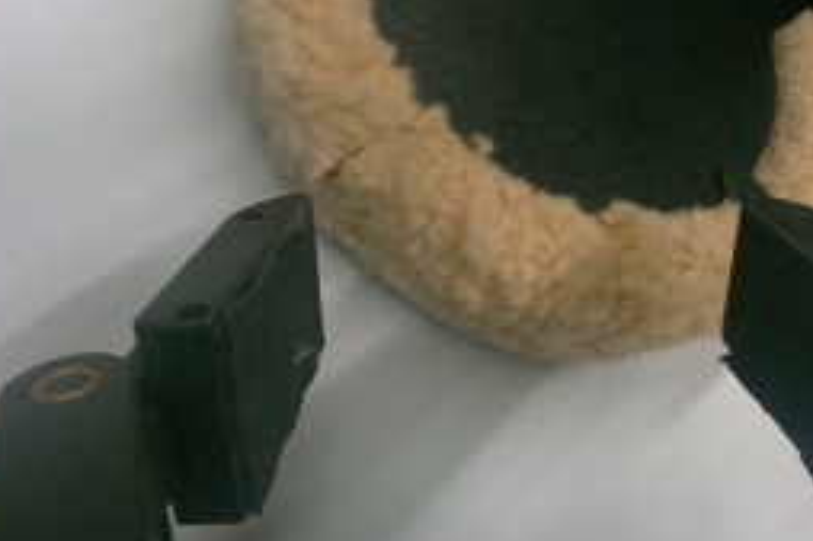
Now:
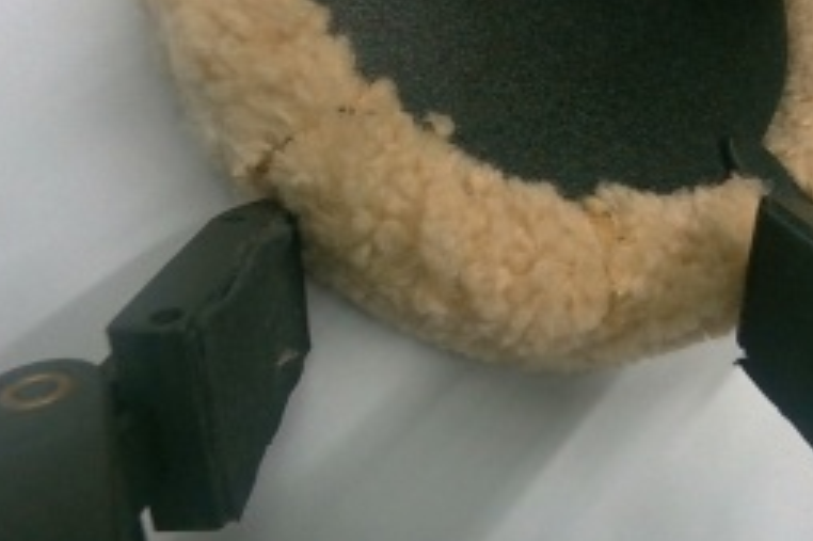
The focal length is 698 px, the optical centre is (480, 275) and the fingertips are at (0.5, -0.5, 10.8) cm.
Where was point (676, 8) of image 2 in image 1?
[681, 56]
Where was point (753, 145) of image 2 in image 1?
[744, 176]
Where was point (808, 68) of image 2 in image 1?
[793, 113]
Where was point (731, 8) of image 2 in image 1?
[727, 59]
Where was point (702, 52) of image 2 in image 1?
[702, 95]
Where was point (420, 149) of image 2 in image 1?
[466, 163]
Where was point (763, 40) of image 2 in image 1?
[755, 87]
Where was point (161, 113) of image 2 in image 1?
[240, 124]
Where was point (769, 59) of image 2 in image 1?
[760, 104]
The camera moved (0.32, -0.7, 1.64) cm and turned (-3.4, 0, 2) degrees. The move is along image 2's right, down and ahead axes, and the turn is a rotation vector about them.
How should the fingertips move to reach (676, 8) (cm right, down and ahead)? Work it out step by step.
Same point in image 1: (681, 56)
Lens distortion: small
Without the rotation = (681, 56) rotated by (3.4, 0, -2) degrees = (677, 2)
Shift in y = 2 − 8 = -6 px, too small to triangulate
Depth by eye ≈ 11.0 cm
Right of the camera = (x − centre x) × depth / focal length = (676 − 480) × 11.0 / 698 = 3.1 cm
Down from the camera = (y − centre y) × depth / focal length = (8 − 275) × 11.0 / 698 = -4.2 cm
From the fingertips = (right, down, depth) − fingertips = (3.1, -4.2, 11.0) − (0.5, -0.5, 10.8) = (2.6, -3.7, 0.2) cm
Is that point where the fingertips would close? no
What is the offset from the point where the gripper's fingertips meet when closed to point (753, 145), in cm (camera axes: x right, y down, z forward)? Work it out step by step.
Same point in image 1: (744, 176)
Lens distortion: small
Without the rotation = (744, 176) rotated by (3.4, 0, -2) degrees = (742, 124)
Shift in y = 124 − 145 = -21 px
Pixels from centre = 124 − 275 = -151 px
Depth = (focal length × move down − pixels from centre × move ahead) / shift = (698 × (-0.7) − (-151) × 1.64) / (-21) = (-488.6 − (-247.64)) / (-21) = -240.96 / (-21) = 11.5 cm
Right of the camera = (x − centre x) × depth / focal length = (753 − 480) × 11.5 / 698 = 4.5 cm
Down from the camera = (y − centre y) × depth / focal length = (145 − 275) × 11.5 / 698 = -2.1 cm
From the fingertips = (right, down, depth) − fingertips = (4.5, -2.1, 11.5) − (0.5, -0.5, 10.8) = (4.0, -1.6, 0.7) cm
Is that point where the fingertips would close? maybe
